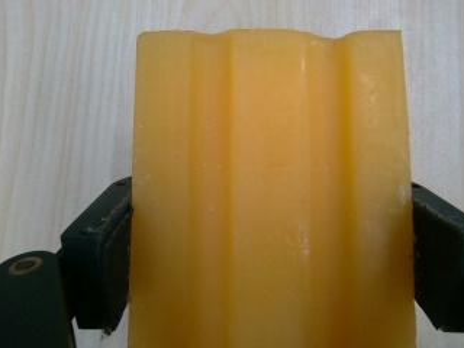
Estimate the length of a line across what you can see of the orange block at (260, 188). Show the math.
Physical size: about 6.8 cm
Edge pixels: (134, 188), (411, 188)
Size in the image = 411 - 134 = 277 px
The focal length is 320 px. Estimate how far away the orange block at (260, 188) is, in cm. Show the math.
Depth = focal length * physical size / size in the image = 320 * 6.8 / 277 = 7.9 cm
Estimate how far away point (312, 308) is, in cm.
7.2
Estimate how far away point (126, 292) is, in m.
0.077
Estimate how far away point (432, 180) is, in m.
0.167
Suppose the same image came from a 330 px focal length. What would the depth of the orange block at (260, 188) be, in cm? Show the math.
Depth = focal length * physical size / size in the image = 330 * 6.8 / 277 = 8.1 cm
